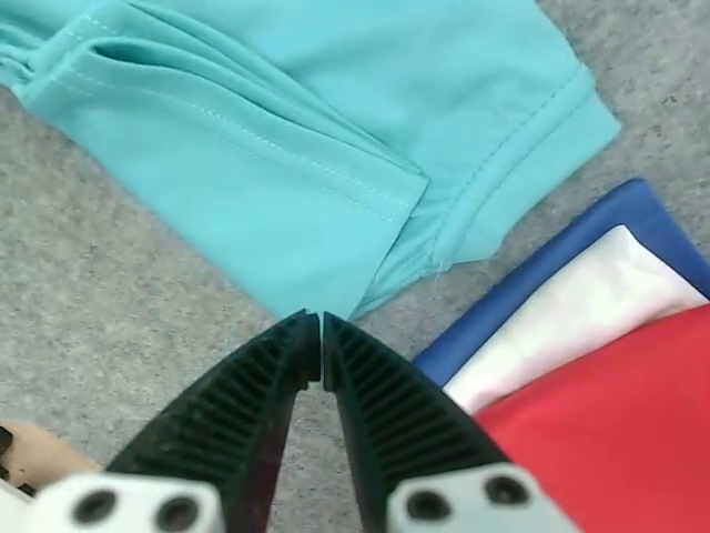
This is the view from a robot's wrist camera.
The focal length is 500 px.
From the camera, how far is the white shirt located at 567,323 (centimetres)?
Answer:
About 17.1 centimetres
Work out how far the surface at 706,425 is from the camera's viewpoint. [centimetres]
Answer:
About 16.8 centimetres
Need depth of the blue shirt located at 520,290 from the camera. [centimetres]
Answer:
About 18.5 centimetres
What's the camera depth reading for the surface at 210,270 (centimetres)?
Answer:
About 19.7 centimetres
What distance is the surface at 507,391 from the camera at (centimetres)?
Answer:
About 17.7 centimetres
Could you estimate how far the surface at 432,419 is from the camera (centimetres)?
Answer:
About 9.3 centimetres
